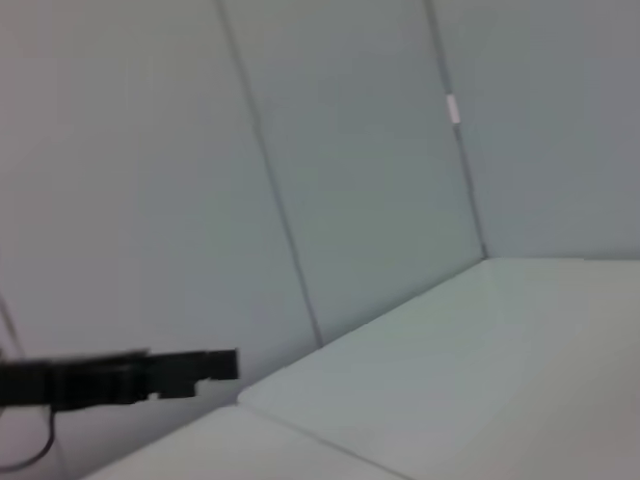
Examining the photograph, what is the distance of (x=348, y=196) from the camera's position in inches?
39.15

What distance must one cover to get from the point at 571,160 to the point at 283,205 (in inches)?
17.83

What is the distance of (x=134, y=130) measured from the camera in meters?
0.810

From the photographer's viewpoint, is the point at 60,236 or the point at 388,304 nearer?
the point at 60,236

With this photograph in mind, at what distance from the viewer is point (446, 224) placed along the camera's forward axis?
1112mm

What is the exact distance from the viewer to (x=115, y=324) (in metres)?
0.816

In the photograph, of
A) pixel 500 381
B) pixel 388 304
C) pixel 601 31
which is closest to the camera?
pixel 500 381

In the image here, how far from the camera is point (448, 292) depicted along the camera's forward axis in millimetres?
1044

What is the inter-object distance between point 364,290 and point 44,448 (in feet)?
1.666

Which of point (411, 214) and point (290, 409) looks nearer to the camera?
point (290, 409)

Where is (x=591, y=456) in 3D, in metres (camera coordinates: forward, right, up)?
(0.543, 0.233, -0.186)

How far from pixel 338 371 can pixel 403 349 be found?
0.314 feet

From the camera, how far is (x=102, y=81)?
786mm

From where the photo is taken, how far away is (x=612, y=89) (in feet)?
2.950

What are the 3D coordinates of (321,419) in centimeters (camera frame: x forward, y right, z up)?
(73.4, 0.2, -20.9)

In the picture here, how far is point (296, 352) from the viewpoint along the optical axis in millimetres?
964

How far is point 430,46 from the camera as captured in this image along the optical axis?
1071 millimetres

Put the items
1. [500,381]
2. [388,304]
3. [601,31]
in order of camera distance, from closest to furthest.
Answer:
[500,381]
[601,31]
[388,304]

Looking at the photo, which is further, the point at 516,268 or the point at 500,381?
the point at 516,268

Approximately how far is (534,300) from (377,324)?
9.28 inches

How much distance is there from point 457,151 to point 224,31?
0.466 m

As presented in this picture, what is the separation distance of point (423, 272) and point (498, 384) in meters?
0.401

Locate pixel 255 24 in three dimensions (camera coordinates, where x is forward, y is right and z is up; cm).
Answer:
(89.2, -9.1, 30.3)
